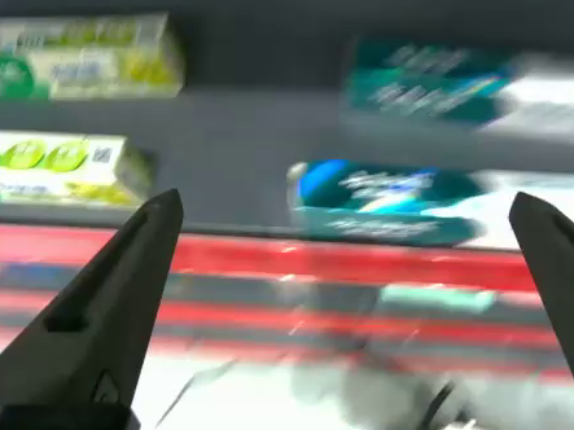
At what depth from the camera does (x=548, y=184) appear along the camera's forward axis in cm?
26.7

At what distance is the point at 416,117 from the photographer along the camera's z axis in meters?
0.342

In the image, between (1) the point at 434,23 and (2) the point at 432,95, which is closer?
(2) the point at 432,95

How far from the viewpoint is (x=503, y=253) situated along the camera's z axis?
11.98 inches

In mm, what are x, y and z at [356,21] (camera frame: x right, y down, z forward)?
(66, -180, 391)

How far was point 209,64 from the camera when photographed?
0.389 metres

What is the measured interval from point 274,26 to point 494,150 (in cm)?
22.9

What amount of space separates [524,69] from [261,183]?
21.7cm

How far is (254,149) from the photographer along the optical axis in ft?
1.157

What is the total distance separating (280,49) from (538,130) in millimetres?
232

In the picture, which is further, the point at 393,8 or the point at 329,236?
the point at 393,8

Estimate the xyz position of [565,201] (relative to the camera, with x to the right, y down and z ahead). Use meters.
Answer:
(0.183, -0.009, 0.262)

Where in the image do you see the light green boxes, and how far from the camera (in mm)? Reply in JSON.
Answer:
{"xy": [26, 171], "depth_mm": 308}

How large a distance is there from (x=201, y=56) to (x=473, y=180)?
10.44 inches

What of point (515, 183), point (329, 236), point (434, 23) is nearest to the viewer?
point (515, 183)

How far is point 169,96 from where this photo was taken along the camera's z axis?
380mm

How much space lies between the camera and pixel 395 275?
0.324 m

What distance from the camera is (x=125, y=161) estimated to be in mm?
313
